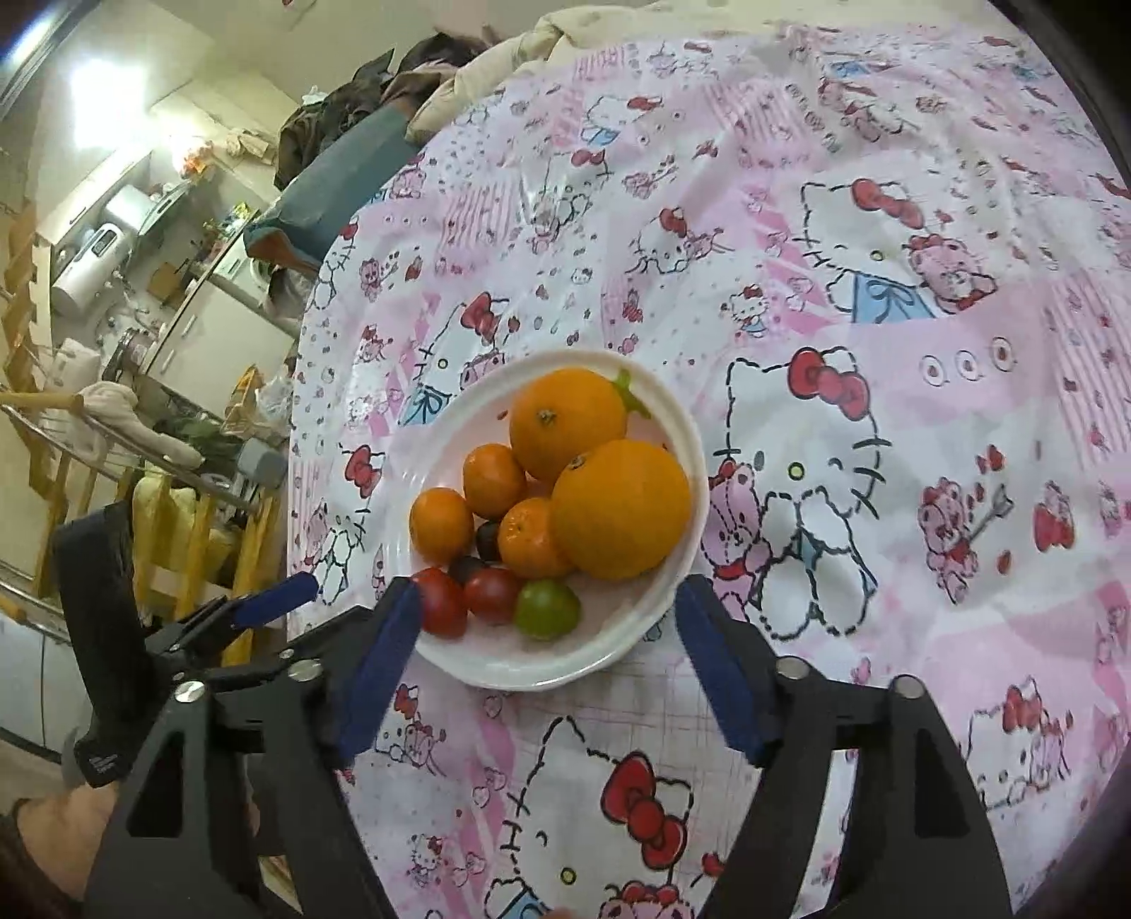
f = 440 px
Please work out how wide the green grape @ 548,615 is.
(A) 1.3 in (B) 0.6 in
A
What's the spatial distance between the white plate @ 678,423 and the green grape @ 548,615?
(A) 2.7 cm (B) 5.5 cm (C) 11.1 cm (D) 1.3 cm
C
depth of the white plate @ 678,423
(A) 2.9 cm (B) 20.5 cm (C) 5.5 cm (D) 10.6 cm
B
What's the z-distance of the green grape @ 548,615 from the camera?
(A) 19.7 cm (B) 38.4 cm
A
